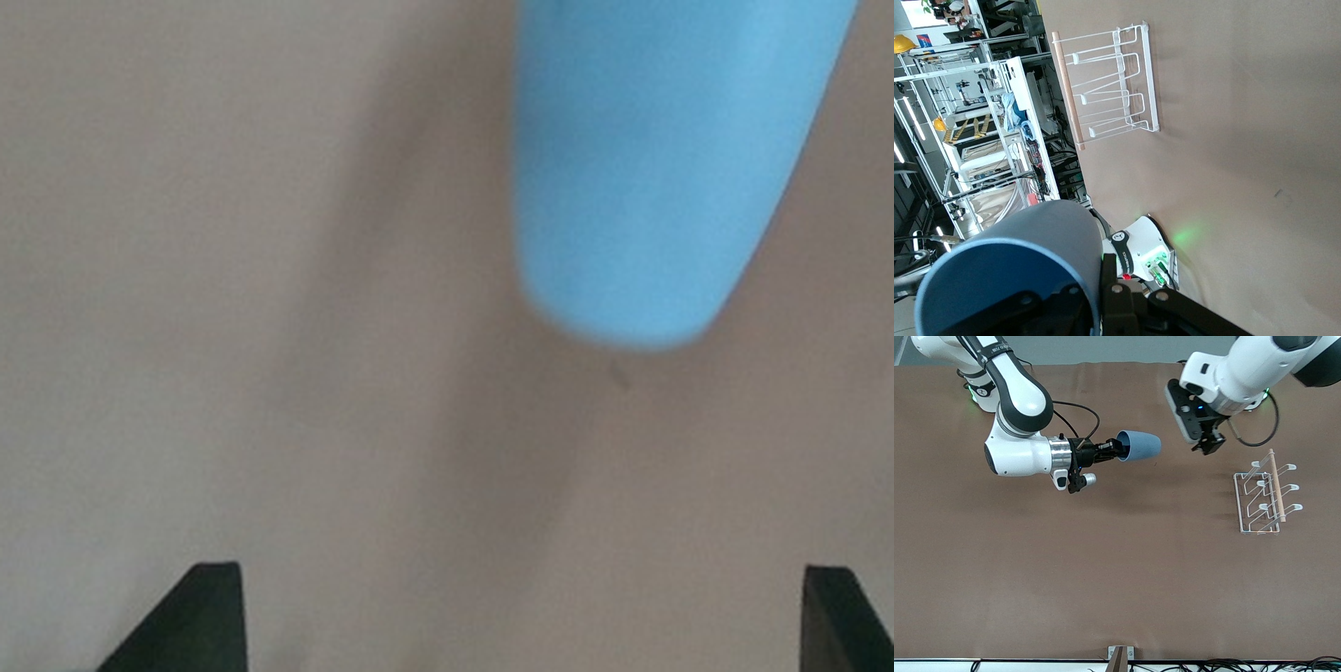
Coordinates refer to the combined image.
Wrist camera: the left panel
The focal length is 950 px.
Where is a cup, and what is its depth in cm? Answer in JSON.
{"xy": [677, 81], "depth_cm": 19.3}
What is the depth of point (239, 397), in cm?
53.2
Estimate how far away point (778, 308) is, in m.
0.61
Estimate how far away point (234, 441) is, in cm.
53.2
